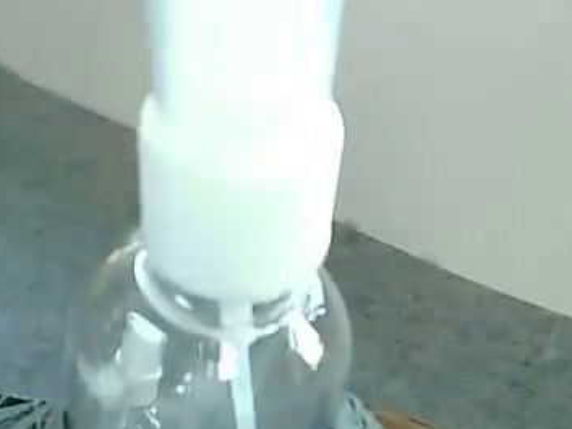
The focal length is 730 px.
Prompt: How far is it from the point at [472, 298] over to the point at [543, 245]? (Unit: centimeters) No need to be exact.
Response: Around 6 cm.

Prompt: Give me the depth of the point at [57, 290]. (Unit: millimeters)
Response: 466 mm from the camera.

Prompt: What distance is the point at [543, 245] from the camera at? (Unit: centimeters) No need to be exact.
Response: Around 48 cm.

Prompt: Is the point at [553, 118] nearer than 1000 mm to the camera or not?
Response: yes

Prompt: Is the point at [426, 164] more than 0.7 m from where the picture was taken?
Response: no

